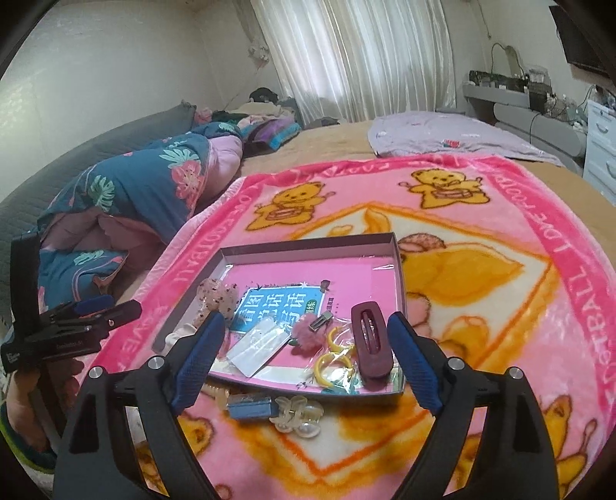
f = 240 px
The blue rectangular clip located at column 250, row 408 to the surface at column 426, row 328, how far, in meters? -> About 0.201 m.
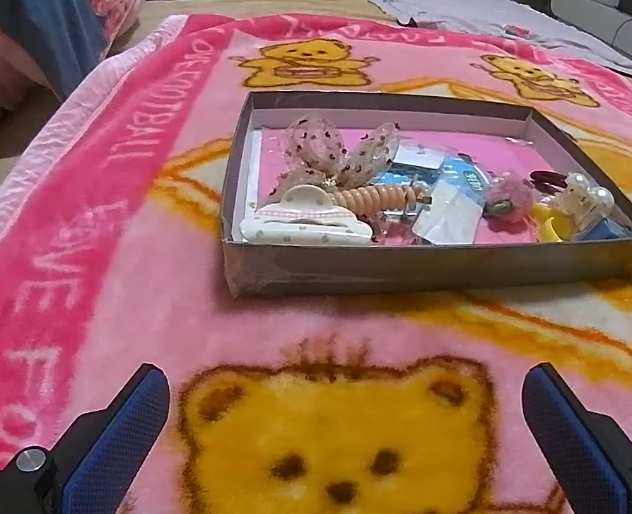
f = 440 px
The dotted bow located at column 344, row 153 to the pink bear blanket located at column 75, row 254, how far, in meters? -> About 0.206 m.
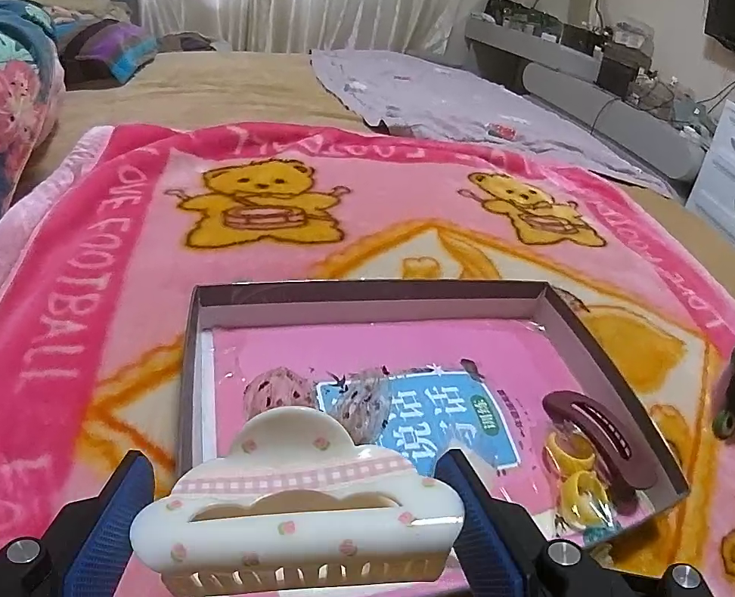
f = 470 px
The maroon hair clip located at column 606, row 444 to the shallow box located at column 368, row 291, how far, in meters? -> About 0.209 m.
